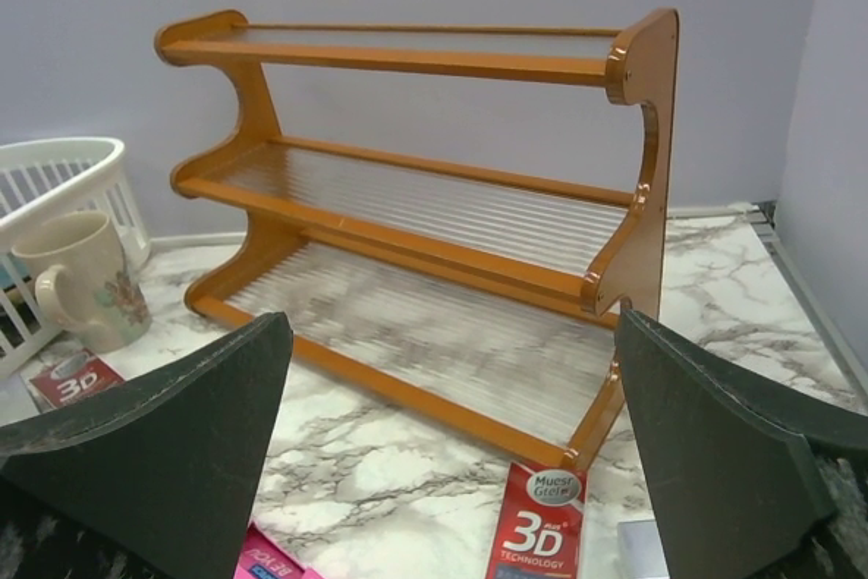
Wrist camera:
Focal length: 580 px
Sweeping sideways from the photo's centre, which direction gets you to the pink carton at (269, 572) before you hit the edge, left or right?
left
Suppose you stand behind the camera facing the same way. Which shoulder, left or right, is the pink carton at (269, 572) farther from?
right
